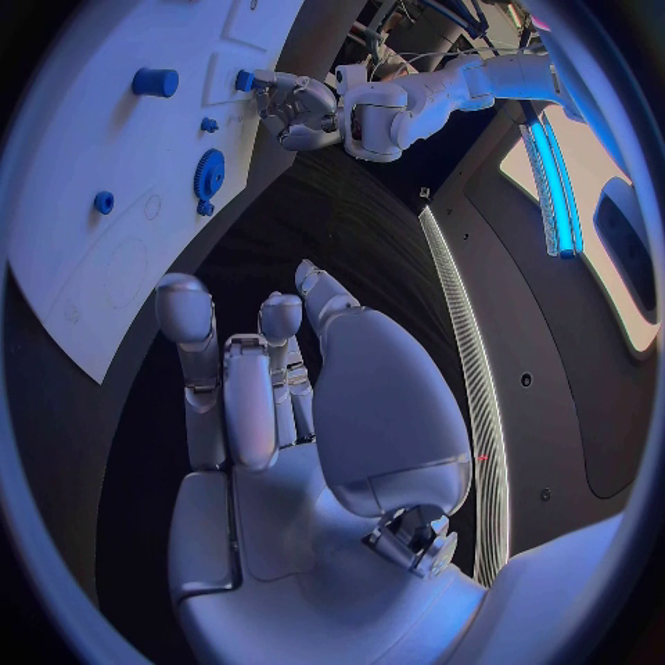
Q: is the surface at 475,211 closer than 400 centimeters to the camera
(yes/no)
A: yes
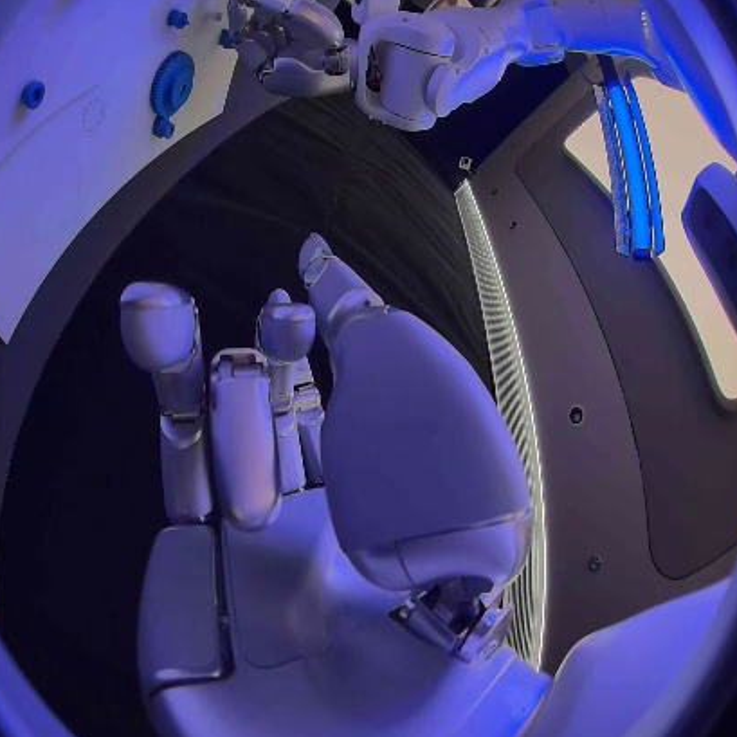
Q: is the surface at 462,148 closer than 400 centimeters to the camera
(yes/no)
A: yes
